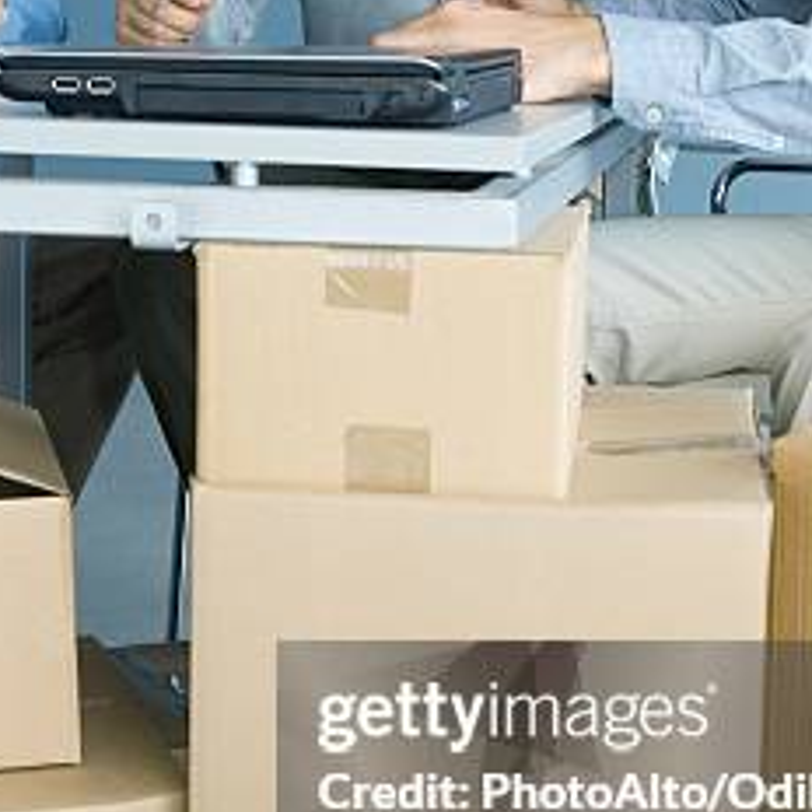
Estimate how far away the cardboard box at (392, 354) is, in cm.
142.4
